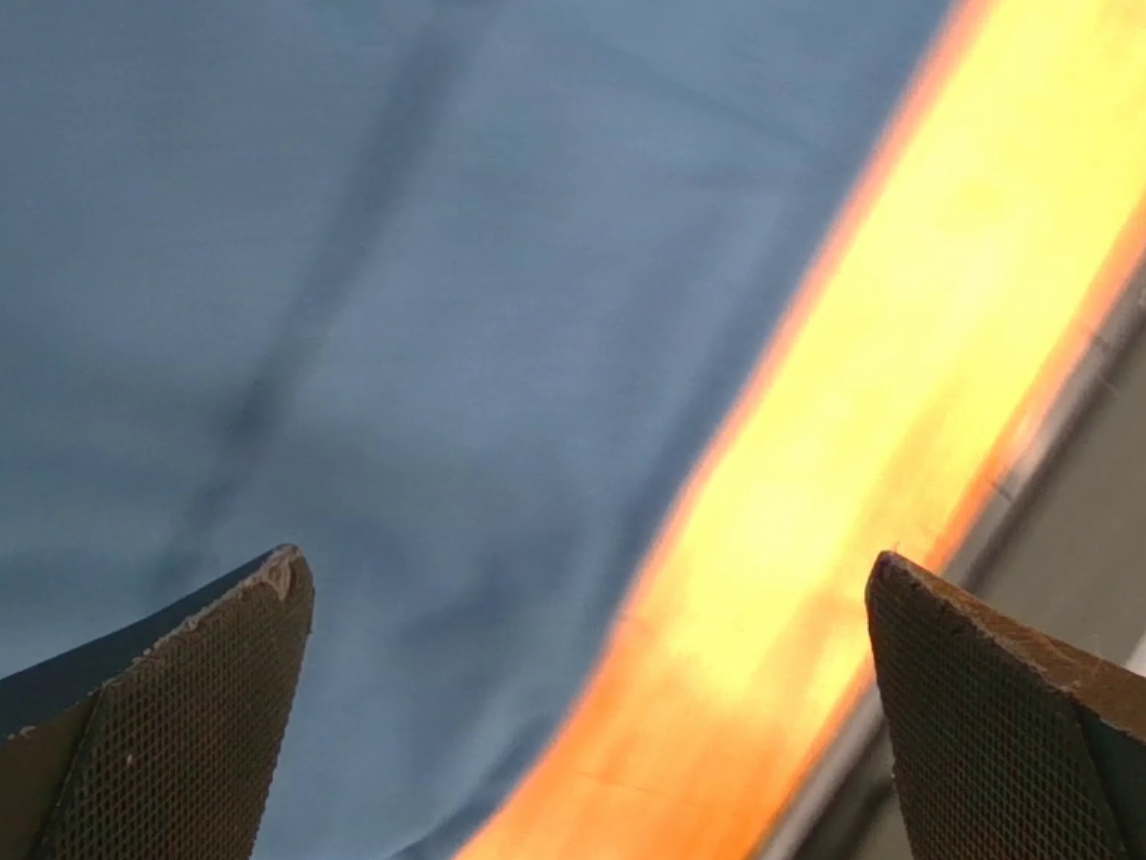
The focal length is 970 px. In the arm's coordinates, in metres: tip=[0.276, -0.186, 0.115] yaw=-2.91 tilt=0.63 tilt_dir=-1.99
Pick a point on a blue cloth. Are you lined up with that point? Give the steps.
Blue cloth: at (73, 246)
Going straight down, the gripper lands at: (413, 378)
Offset right in the picture ≈ -0.071 m
Offset up in the picture ≈ 0.038 m
Picture right, in the arm's axes = (cos(yaw), sin(yaw)) = (cos(-2.91), sin(-2.91)) = (-0.973, -0.230)
Picture up, in the arm's axes = (-sin(yaw), cos(yaw)) = (0.230, -0.973)
Move = offset right * picture right + offset up * picture up = -0.071 * (-0.973, -0.230) + 0.038 * (0.230, -0.973) = (0.078, -0.021) m
Target = tip + move = (0.276, -0.186) + (0.078, -0.021) = (0.354, -0.207) m
Distance to move = sqrt(0.078^2 + (-0.021)^2) = 0.081 m
Lined up (within 0.02 m)? 0.081 >= 0.02, so no
